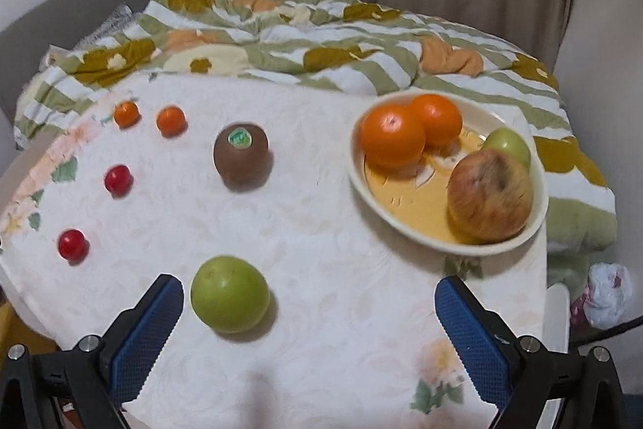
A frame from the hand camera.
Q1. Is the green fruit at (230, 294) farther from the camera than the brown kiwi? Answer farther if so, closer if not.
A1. closer

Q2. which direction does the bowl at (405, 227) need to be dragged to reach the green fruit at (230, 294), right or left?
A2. left

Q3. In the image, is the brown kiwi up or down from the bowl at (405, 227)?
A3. up

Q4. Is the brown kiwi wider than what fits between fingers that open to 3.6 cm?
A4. yes

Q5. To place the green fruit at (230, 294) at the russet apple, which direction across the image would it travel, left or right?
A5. right

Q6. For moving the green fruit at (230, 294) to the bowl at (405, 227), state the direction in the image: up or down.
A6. up

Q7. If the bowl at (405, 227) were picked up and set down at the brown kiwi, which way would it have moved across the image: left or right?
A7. left

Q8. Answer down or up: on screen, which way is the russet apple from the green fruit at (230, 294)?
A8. up

